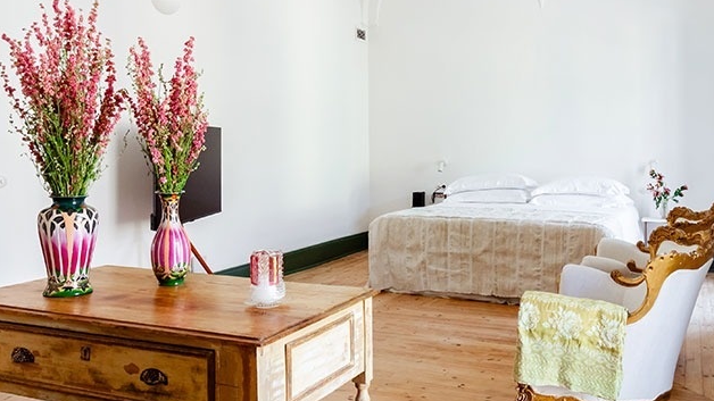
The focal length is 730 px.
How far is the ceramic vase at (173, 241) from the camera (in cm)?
233.8
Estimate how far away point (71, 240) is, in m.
2.154
